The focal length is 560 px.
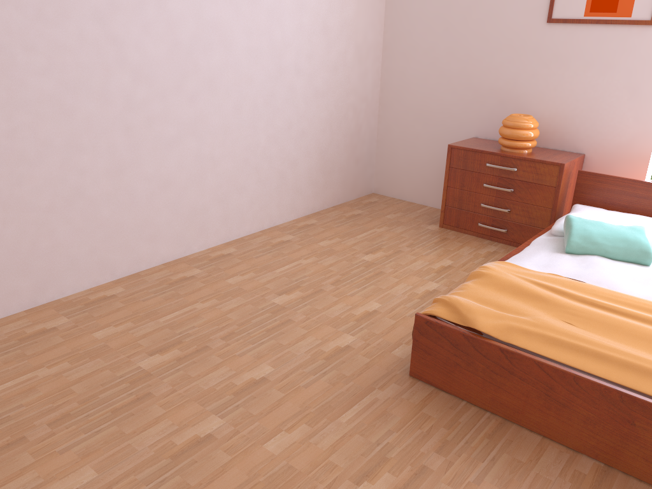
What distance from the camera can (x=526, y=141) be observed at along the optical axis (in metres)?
3.77

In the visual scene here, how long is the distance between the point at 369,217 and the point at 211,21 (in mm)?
1853

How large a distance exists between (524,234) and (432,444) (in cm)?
219

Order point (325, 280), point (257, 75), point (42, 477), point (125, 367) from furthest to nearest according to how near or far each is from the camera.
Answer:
point (257, 75) > point (325, 280) > point (125, 367) > point (42, 477)

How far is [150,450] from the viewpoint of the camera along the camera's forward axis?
6.35 ft

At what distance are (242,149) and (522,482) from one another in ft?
8.51

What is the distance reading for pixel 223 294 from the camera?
10.0ft

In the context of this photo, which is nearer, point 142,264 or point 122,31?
point 122,31

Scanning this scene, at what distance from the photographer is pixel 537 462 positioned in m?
1.94

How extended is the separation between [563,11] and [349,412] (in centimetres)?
300

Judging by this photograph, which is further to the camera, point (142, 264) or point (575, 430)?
point (142, 264)

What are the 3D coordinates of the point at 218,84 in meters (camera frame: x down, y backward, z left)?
(-0.97, -3.41, 0.65)

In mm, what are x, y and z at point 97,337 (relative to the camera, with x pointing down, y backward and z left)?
(431, -2606, 1054)

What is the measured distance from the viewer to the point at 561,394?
1973mm

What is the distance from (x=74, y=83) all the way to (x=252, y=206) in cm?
145

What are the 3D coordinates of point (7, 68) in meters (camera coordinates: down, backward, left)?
(-0.78, -2.49, 1.40)

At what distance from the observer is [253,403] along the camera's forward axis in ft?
7.18

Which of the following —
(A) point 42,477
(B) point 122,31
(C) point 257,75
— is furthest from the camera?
(C) point 257,75

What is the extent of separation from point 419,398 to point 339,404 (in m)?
0.32

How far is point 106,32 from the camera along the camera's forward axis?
9.15 ft

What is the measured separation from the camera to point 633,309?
231 centimetres

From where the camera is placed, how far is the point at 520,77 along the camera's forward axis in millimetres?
3955

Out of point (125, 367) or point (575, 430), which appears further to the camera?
point (125, 367)
